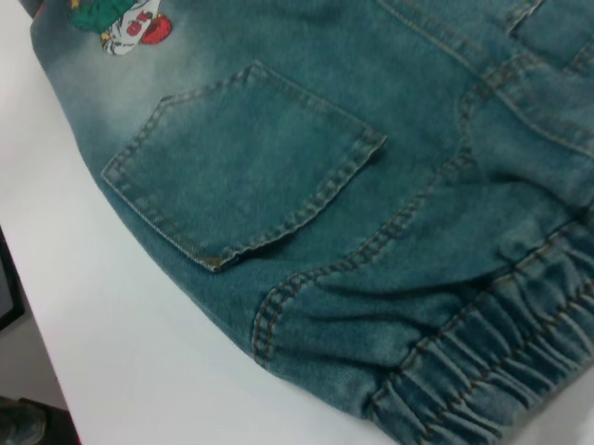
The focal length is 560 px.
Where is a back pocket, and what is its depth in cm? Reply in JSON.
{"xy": [236, 161], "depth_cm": 32.1}
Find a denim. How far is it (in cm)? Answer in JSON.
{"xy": [357, 176], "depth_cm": 28.8}
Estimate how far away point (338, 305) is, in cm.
24.8
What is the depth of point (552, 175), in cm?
24.3
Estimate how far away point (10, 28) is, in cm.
49.8
